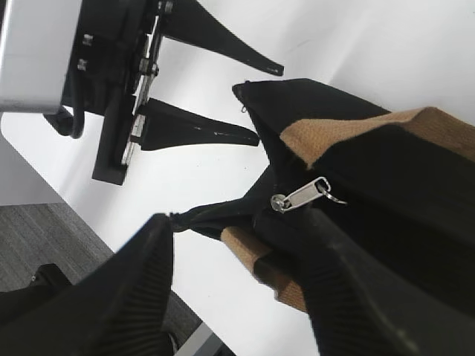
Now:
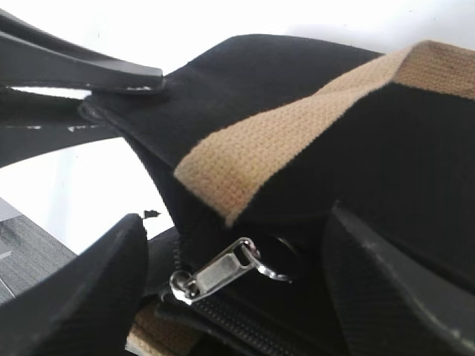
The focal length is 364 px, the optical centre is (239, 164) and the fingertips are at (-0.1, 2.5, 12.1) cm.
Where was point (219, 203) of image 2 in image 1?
[305, 154]
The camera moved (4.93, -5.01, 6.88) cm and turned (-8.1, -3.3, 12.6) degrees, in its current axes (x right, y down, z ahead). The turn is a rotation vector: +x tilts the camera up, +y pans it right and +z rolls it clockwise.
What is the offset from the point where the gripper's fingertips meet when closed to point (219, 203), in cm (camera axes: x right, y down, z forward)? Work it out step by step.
Match in image 1: (305, 154)
Lens distortion: small
Corrected for the turn = (305, 154) rotated by (8.1, 3.3, -12.6) degrees = (318, 85)
Disparity in y = 85 - 203 = -118 px
Pixels from centre = 85 - 164 = -79 px
Depth = (focal length * move down - pixels from centre * move ahead) / disparity = (364 * (-5.01) - (-79) * 6.88) / (-118) = (-1823.64 - (-543.52)) / (-118) = -1280.12 / (-118) = 10.8 cm
Right of the camera = (x - centre x) * depth / focal length = (219 - 239) * 10.8 / 364 = -0.6 cm
Down from the camera = (y - centre y) * depth / focal length = (203 - 164) * 10.8 / 364 = 1.2 cm
From the fingertips = (right, down, depth) - fingertips = (-0.6, 1.2, 10.8) - (-0.1, 2.5, 12.1) = (-0.5, -1.3, -1.3) cm
Between the fingers? no
